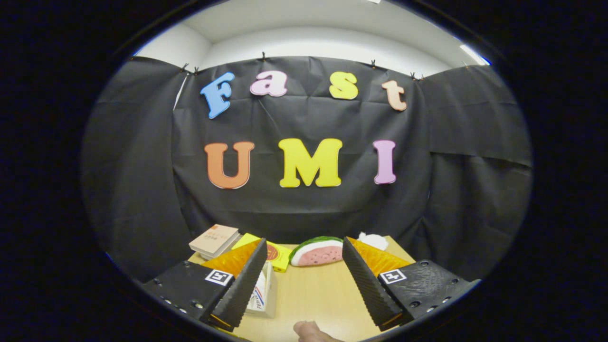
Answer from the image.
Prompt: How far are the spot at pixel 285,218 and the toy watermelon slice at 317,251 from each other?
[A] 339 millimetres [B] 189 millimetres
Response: A

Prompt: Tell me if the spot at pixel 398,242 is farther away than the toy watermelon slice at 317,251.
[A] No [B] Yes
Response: B

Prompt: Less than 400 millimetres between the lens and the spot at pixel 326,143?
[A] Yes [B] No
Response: B

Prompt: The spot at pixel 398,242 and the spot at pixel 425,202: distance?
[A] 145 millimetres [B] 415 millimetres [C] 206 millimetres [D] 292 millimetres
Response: B

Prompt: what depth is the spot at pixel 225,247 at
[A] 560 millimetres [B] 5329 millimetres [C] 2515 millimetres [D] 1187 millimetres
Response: A

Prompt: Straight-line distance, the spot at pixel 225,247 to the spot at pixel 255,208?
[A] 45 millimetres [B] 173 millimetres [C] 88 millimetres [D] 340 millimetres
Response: D

